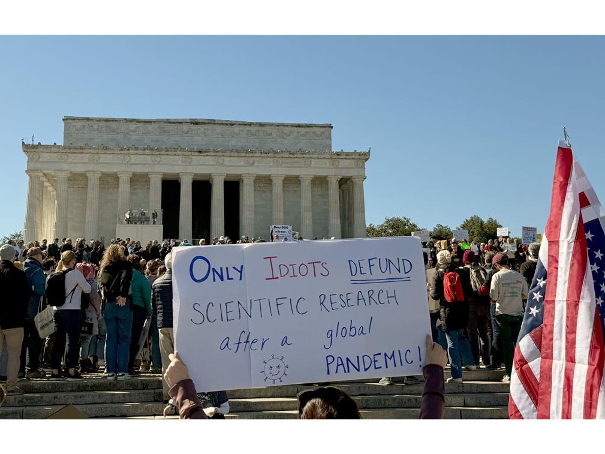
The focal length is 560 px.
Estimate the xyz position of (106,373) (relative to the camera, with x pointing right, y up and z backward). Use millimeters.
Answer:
(-3550, -2649, -10069)

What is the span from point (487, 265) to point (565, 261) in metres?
9.03

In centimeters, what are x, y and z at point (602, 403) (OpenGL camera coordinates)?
(223, -131, -418)

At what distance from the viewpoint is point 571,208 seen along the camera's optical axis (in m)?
4.69

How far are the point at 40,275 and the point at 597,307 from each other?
923 centimetres

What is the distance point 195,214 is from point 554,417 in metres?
58.3

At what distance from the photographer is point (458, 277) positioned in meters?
10.4

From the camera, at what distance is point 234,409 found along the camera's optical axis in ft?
29.3

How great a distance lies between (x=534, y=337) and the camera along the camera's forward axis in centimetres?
501

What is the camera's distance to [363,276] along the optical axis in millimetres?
4773

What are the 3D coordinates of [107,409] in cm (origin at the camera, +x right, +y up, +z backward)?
(-306, -287, -873)

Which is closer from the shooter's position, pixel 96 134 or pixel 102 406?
pixel 102 406

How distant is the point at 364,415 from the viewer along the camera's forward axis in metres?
8.77

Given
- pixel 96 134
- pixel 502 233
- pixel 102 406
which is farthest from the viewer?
pixel 96 134

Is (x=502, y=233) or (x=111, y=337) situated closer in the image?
(x=111, y=337)

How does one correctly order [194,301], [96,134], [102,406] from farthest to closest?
[96,134], [102,406], [194,301]

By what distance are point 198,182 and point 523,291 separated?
2050 inches

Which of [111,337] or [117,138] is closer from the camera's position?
[111,337]

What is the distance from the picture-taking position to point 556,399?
440 centimetres

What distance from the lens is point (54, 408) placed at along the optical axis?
860 cm

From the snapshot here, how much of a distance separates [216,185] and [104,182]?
11.2m

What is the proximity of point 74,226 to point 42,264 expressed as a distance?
44142 millimetres

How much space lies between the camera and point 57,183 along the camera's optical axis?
51264 millimetres
